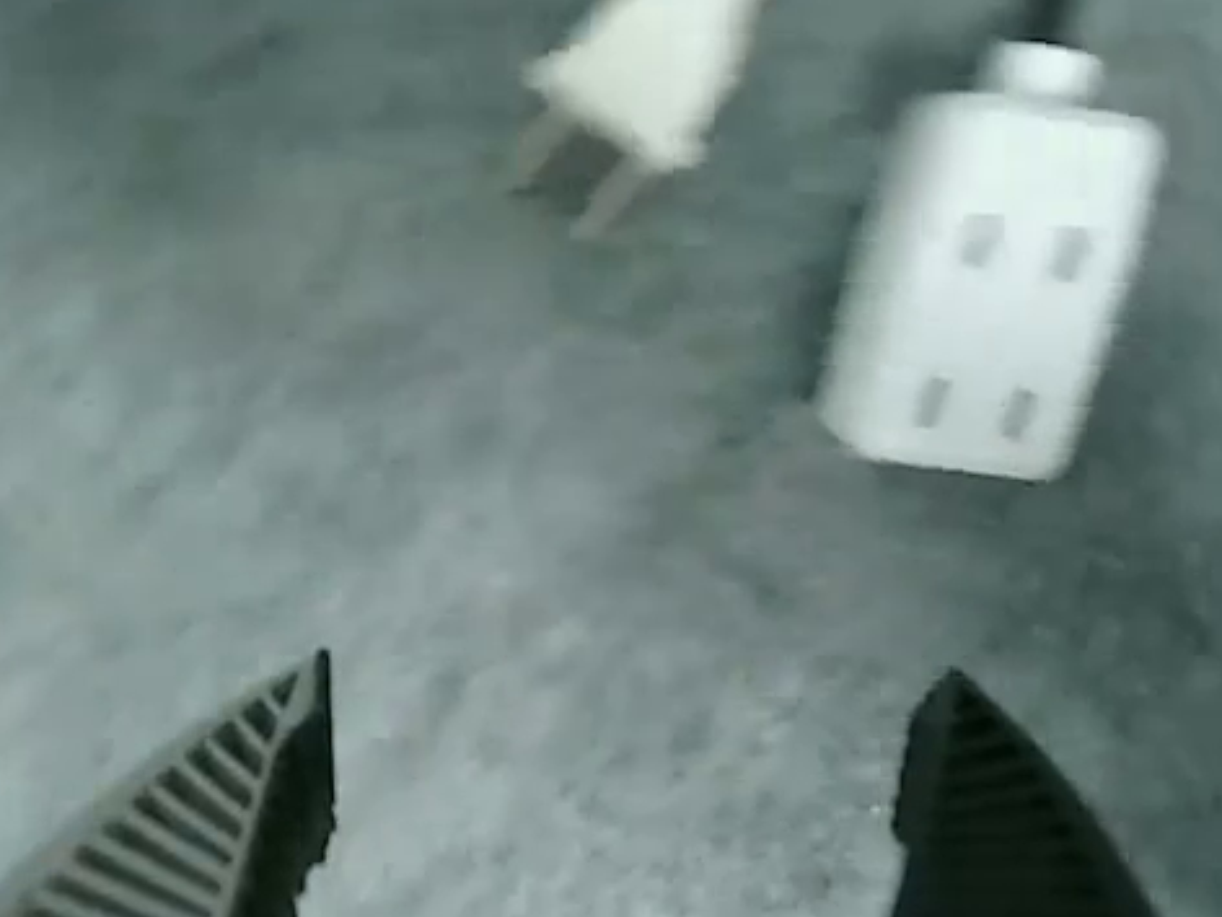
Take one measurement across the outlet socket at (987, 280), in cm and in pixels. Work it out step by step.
Actual size ≈ 5.3 cm
Opposite edges: (925, 467), (1065, 47)
Apparent size = √((1065 − 925)² + (467 − 47)²) = 443 px
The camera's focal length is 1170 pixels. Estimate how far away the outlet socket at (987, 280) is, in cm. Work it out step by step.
Distance from the camera = focal length × actual size ÷ apparent size = 1170 × 5.3 ÷ 443 = 14.0 cm
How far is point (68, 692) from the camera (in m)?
0.19
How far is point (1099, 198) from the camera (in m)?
0.14
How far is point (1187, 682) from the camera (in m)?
0.20
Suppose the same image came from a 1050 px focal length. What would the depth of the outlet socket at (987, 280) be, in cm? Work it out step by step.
Distance from the camera = focal length × actual size ÷ apparent size = 1050 × 5.3 ÷ 443 = 12.6 cm
